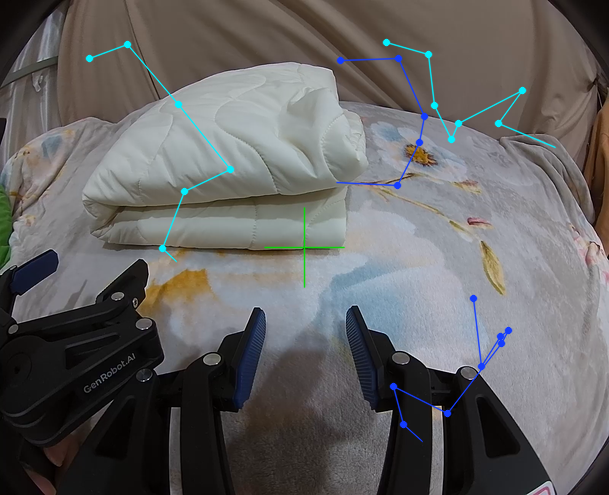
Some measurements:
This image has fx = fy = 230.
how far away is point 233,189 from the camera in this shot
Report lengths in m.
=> 0.140 m
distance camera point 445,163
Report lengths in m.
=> 0.326 m
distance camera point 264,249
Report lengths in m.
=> 0.192 m
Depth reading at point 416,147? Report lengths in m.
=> 0.335 m
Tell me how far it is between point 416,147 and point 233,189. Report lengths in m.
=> 0.335 m
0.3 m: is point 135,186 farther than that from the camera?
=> no
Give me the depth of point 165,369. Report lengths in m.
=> 0.114 m
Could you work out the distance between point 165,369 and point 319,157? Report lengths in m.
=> 0.159 m
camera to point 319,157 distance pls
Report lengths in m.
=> 0.125 m
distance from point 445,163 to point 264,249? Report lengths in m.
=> 0.341 m
